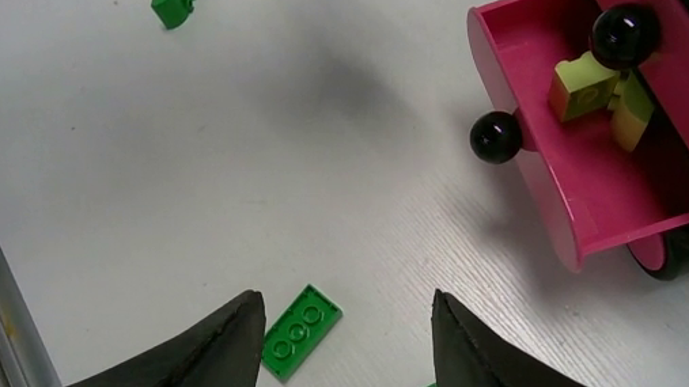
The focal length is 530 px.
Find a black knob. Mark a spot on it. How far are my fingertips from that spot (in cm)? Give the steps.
Where the fingertips would meet: pixel (347, 305), depth ≈ 14.9 cm
Black knob: pixel (627, 34), depth ≈ 24.5 cm
Ahead = object depth - fingertip depth = 24.5 - 14.9 = 9.6 cm
Right of the fingertips ≈ 12.6 cm
Down from the fingertips ≈ -11.5 cm
Distance = √(ahead² + right² + down²) = √(9.6² + 12.6² + (-11.5)²) = 19.6 cm
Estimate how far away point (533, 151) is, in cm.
28.9
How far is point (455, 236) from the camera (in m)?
0.393
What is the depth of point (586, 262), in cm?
37.0
